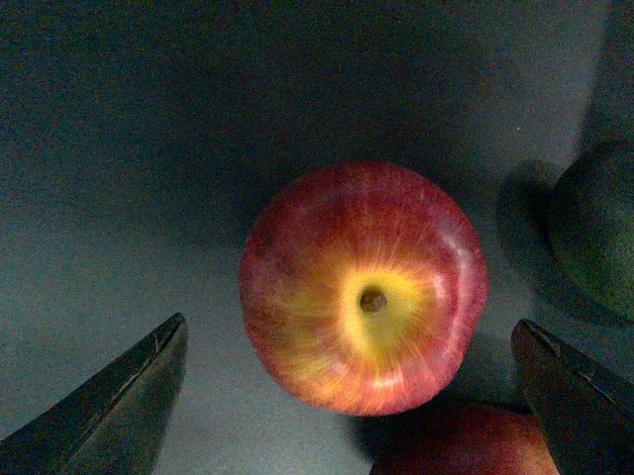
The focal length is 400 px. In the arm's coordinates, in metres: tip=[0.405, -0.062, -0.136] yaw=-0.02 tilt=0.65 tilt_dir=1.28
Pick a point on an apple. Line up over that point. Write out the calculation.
Apple: pixel (363, 286)
Where the gripper would land: (348, 330)
Gap right in the image ~ 0.004 m
Gap up in the image ~ 0.011 m
Image right, in the arm's axes = (cos(yaw), sin(yaw)) = (cos(-0.02), sin(-0.02)) = (1.000, -0.020)
Image up, in the arm's axes = (-sin(yaw), cos(yaw)) = (0.020, 1.000)
Move = gap right * image right + gap up * image up = 0.004 * (1.000, -0.020) + 0.011 * (0.020, 1.000) = (0.004, 0.011) m
Target = tip + move = (0.405, -0.062) + (0.004, 0.011) = (0.409, -0.051) m
Distance to move = sqrt(0.004**2 + 0.011**2) = 0.012 m
Already lined up (within 0.02 m)? 0.012 < 0.02, so yes
